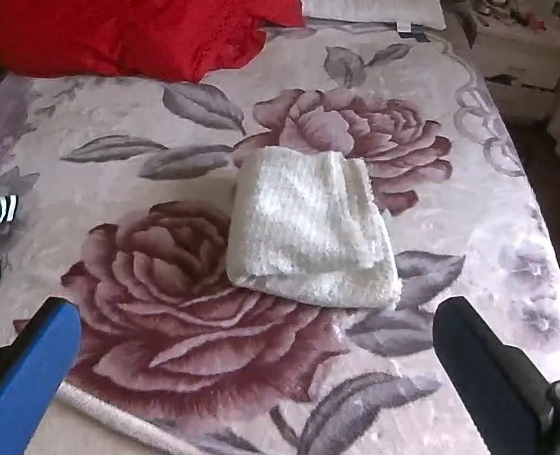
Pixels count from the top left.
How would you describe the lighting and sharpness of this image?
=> The light is soft and indoor-looking, and the picture is slightly soft and grainy.
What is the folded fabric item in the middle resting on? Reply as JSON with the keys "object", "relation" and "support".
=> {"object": "folded white cloth", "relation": "on", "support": "floral bedspread"}
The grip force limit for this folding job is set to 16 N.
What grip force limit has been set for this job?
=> 16 N
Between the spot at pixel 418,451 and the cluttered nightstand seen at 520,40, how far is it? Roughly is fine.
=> about 193 cm
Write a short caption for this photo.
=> A folded white cloth lies on a floral bedspread between two gripper fingers.
